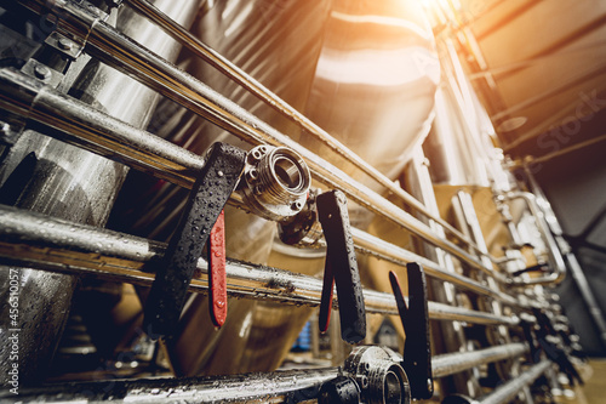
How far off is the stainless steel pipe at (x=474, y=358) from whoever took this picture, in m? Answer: about 0.923 m
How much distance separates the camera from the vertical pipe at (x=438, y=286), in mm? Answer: about 1318 mm
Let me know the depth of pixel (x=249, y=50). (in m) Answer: about 1.075 m
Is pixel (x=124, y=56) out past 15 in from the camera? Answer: yes
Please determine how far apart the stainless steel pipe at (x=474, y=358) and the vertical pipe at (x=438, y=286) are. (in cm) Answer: about 41.3 cm
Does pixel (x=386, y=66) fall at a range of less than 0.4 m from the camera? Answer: no
